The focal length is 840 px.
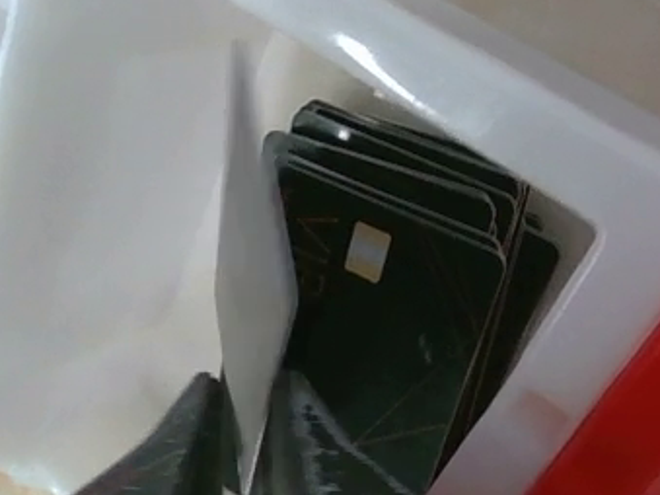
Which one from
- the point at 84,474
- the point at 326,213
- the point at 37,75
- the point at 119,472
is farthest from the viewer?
the point at 84,474

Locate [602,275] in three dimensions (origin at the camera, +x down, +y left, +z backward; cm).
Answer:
(0.3, -3.1, -9.9)

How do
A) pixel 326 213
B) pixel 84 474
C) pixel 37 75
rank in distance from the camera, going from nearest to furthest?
pixel 37 75, pixel 326 213, pixel 84 474

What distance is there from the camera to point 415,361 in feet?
0.564

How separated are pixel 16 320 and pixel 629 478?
0.138m

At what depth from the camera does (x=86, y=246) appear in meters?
0.193

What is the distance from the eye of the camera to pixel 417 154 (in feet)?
0.576

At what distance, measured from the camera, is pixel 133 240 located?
20.8 cm

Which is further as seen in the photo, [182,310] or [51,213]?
[182,310]

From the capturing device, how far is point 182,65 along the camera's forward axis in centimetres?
18.2

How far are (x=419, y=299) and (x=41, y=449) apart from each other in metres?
0.121

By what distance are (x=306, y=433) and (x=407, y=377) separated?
67 millimetres

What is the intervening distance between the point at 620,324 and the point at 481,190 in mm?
71

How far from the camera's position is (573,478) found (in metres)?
0.106

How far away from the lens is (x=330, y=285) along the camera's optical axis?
0.585 ft

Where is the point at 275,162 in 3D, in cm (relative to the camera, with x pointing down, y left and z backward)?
(-1.8, 1.2, -17.9)

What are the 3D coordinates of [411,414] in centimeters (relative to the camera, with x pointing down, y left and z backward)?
(3.4, -1.7, -17.4)

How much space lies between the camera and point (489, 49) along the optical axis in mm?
172

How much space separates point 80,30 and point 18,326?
74 millimetres

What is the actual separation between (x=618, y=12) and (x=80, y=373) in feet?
0.516

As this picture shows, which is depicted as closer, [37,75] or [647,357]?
[647,357]

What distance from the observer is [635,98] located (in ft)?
0.552

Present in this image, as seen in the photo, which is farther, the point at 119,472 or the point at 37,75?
the point at 37,75
